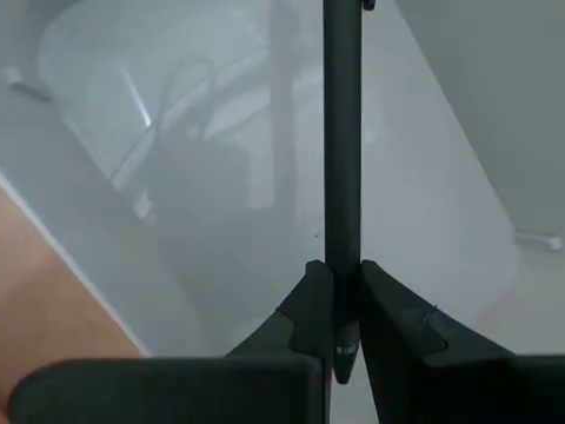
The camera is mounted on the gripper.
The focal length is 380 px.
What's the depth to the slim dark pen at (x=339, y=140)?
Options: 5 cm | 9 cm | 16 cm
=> 9 cm
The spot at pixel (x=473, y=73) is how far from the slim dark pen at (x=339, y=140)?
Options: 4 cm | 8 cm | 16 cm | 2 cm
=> 8 cm
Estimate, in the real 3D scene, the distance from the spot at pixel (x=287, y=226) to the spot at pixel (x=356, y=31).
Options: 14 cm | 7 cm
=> 7 cm
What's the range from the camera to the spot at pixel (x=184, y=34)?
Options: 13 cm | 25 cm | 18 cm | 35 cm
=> 13 cm
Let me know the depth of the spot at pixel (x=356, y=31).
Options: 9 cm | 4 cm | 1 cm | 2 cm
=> 9 cm
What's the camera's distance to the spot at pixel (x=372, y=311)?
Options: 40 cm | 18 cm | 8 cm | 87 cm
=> 8 cm
